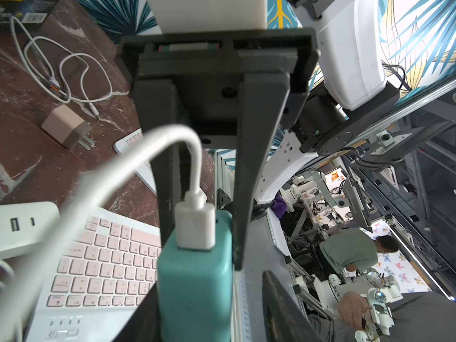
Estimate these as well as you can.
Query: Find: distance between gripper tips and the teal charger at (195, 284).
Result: 3.7 centimetres.
